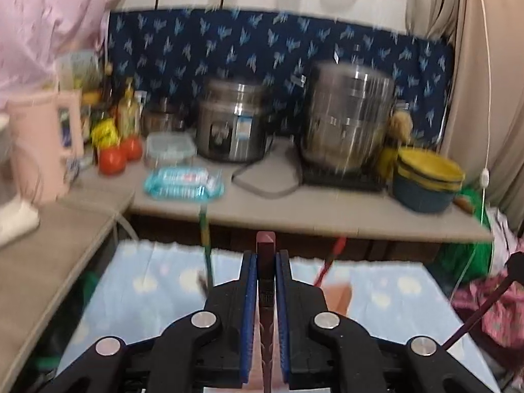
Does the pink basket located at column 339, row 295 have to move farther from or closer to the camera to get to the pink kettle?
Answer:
farther
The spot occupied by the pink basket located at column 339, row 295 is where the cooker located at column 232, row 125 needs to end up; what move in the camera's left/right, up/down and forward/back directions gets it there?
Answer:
right: 20.1 cm, down: 32.0 cm, back: 56.2 cm
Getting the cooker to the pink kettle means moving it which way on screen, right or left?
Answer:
left
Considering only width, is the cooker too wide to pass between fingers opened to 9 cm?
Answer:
yes
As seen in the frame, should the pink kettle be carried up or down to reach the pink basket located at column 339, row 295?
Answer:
down
